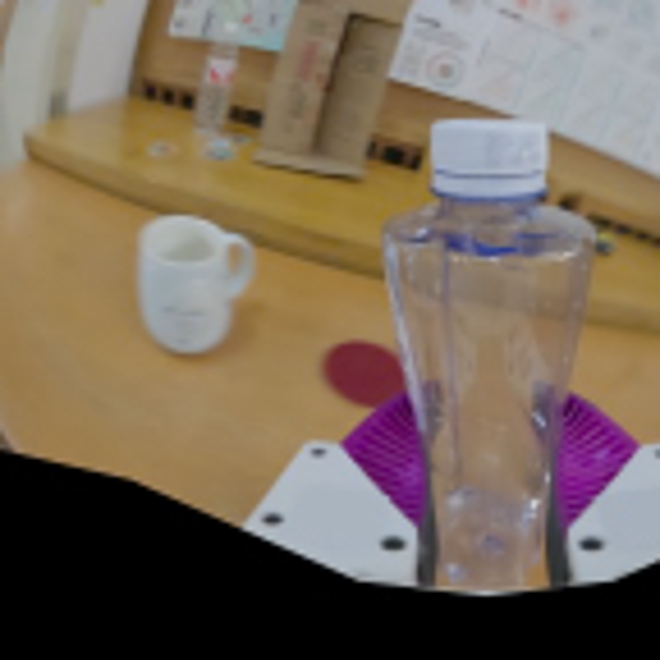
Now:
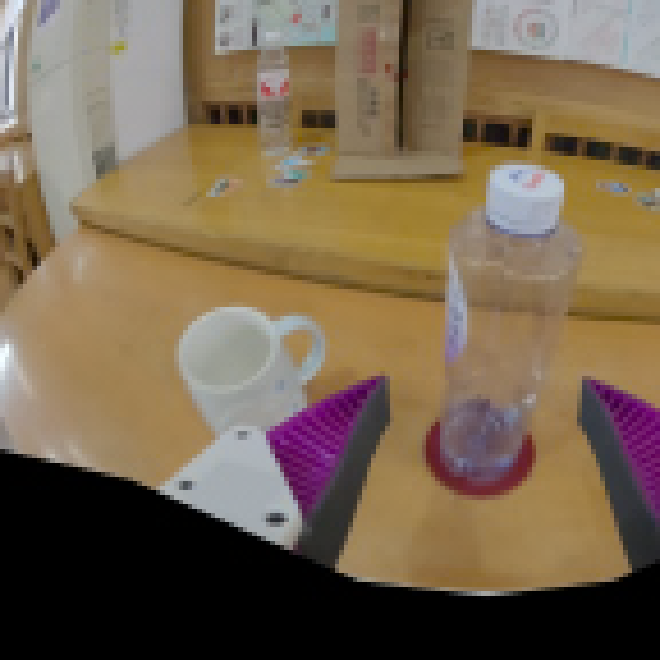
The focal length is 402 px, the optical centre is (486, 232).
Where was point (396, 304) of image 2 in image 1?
[300, 264]
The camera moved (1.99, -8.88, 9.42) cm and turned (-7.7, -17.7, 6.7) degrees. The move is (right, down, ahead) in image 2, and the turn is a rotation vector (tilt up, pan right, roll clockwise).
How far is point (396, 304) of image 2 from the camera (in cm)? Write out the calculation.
Same point in image 1: (300, 264)
Lens distortion: too large to triangulate
Depth by eye: about 43.3 cm
